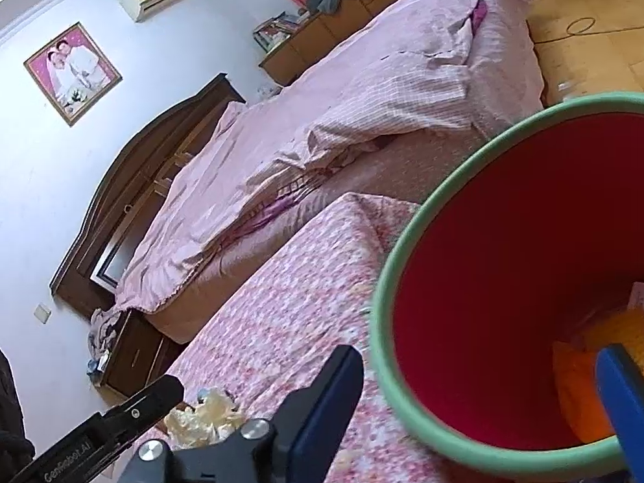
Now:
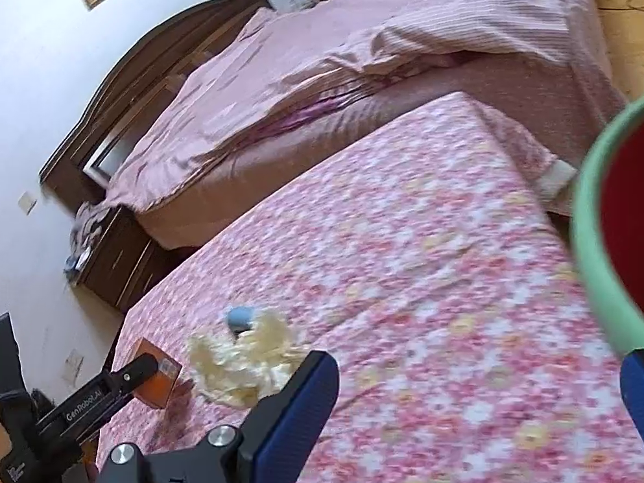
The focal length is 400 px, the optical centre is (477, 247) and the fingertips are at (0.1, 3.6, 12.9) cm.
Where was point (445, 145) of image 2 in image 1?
[327, 247]
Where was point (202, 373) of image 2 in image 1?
[175, 433]
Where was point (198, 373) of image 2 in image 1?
[172, 434]
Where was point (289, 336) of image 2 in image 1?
[230, 405]
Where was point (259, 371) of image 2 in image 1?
[209, 429]
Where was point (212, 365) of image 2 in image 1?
[180, 428]
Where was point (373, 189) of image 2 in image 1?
[284, 290]
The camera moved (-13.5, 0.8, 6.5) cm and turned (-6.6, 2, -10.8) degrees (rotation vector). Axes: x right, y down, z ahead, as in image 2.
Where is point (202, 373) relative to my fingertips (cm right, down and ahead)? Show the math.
Match in image 1: (175, 433)
Lens distortion: too large to triangulate
Depth: about 17.7 cm
Right of the camera: about -15.5 cm
Down from the camera: about 7.1 cm
From the fingertips = (right, down, depth) - fingertips = (-15.5, 7.1, 17.7) - (0.1, 3.6, 12.9) = (-15.6, 3.5, 4.8) cm
Would closing now pinch that exact spot? no
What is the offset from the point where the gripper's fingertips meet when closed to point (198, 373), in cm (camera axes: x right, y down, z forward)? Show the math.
Match in image 1: (172, 434)
Lens distortion: too large to triangulate
Depth: about 17.7 cm
Right of the camera: about -15.9 cm
Down from the camera: about 7.2 cm
From the fingertips = (right, down, depth) - fingertips = (-15.9, 7.2, 17.7) - (0.1, 3.6, 12.9) = (-16.0, 3.6, 4.8) cm
Would closing now pinch that exact spot? no
